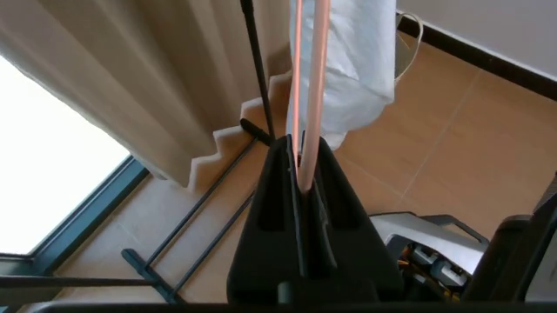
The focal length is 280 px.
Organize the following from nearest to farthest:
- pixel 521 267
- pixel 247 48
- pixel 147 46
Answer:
pixel 521 267, pixel 147 46, pixel 247 48

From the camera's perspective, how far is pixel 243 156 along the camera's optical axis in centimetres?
128.9

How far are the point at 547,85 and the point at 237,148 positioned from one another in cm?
134.4

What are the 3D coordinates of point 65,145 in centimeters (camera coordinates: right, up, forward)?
(-75.6, 4.1, 100.9)

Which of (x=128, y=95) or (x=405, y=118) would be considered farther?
(x=405, y=118)

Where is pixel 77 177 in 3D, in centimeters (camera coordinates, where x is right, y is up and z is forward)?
(-79.6, -8.4, 112.9)

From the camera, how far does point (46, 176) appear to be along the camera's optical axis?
3.345 ft

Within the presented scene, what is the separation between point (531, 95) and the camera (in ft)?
4.09

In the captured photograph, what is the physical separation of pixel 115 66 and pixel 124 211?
745 mm

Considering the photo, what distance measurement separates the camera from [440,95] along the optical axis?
4.256 ft

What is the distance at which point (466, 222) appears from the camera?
41.94 inches

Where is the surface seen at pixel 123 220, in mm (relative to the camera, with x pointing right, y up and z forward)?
(-668, -278, 1232)

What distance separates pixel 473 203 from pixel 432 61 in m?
0.71

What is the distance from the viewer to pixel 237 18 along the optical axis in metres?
0.93

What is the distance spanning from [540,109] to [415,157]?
594 mm

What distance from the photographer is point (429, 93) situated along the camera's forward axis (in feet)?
4.29

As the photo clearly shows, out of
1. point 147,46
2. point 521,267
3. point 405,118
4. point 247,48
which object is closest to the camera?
point 521,267

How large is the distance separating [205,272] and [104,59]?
81.6 centimetres

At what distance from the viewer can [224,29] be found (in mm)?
942

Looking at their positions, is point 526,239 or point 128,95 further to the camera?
point 128,95

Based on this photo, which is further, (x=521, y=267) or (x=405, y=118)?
(x=405, y=118)

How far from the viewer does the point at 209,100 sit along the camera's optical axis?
108.3 cm

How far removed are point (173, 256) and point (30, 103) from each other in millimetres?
713
